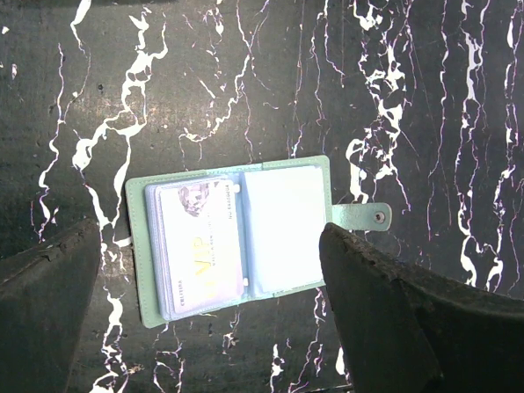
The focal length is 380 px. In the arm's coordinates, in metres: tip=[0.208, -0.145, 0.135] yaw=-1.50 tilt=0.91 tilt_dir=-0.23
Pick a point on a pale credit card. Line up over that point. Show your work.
Pale credit card: at (199, 208)
Spot straight below the gripper: (151, 209)
Error right in the picture ≈ 0.032 m
Error up in the picture ≈ 0.000 m
Picture right, in the arm's axes = (cos(yaw), sin(yaw)) = (cos(-1.50), sin(-1.50)) = (0.071, -0.997)
Picture up, in the arm's axes = (-sin(yaw), cos(yaw)) = (0.997, 0.071)
Move = error right × picture right + error up × picture up = 0.032 × (0.071, -0.997) + 0.000 × (0.997, 0.071) = (0.002, -0.032) m
Target = tip + move = (0.208, -0.145) + (0.002, -0.032) = (0.210, -0.177) m
Distance to move = √(0.002² + (-0.032)²) = 0.032 m
Lined up before the move (within 0.02 m)? 0.032 ≥ 0.02, so no
